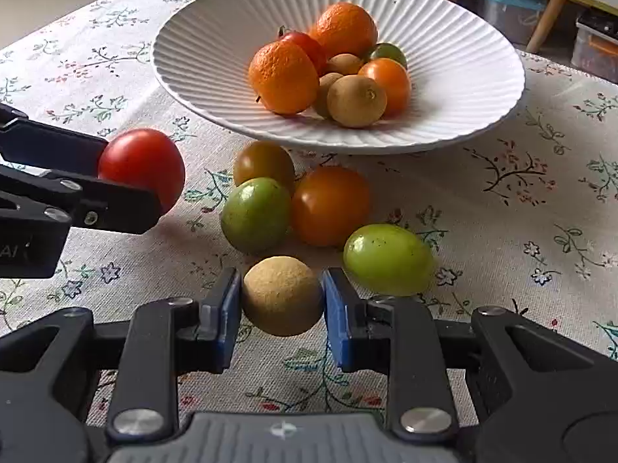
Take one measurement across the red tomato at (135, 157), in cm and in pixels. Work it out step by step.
Actual size: about 3.4 cm
Edge pixels: (109, 143), (183, 185)
Size in the image = sqrt((183 - 109)^2 + (185 - 143)^2) = 85 px
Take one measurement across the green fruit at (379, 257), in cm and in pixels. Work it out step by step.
Actual size: about 3.5 cm
Edge pixels: (342, 251), (435, 268)
Size in the image = sqrt((435 - 342)^2 + (268 - 251)^2) = 95 px
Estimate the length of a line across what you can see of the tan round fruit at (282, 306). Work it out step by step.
Actual size: about 2.2 cm
Edge pixels: (282, 256), (282, 337)
Size in the image = 337 - 256 = 81 px
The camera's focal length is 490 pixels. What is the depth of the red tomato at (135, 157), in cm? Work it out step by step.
Depth = focal length * actual size / size in the image = 490 * 3.4 / 85 = 19.6 cm
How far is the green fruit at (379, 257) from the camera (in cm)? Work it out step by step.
Depth = focal length * actual size / size in the image = 490 * 3.5 / 95 = 18.1 cm
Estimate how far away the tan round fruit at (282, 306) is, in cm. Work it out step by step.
Depth = focal length * actual size / size in the image = 490 * 2.2 / 81 = 13.3 cm
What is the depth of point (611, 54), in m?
0.916
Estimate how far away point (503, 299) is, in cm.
17.8
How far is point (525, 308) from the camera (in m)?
0.173
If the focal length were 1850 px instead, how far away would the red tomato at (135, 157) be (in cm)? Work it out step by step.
Depth = focal length * actual size / size in the image = 1850 * 3.4 / 85 = 74.0 cm
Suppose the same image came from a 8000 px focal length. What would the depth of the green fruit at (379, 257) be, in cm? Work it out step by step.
Depth = focal length * actual size / size in the image = 8000 * 3.5 / 95 = 294.7 cm
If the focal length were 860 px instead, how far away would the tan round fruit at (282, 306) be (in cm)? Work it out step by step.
Depth = focal length * actual size / size in the image = 860 * 2.2 / 81 = 23.4 cm
